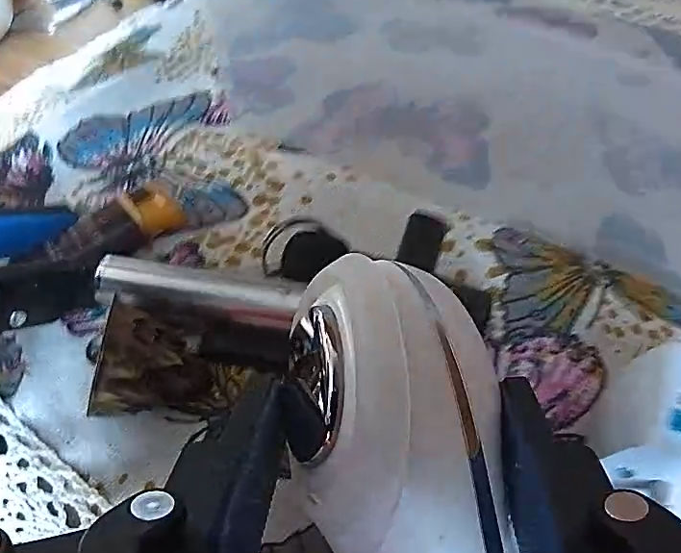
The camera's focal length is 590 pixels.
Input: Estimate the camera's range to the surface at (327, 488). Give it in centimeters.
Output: approximately 10.2 cm
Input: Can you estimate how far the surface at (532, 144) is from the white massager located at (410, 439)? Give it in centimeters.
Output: approximately 10.1 cm
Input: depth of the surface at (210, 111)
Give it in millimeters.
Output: approximately 243 mm
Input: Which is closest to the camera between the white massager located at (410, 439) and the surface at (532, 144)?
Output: the white massager located at (410, 439)
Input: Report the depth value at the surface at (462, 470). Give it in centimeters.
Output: approximately 9.4 cm
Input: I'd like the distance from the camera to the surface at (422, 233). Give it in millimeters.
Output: approximately 184 mm
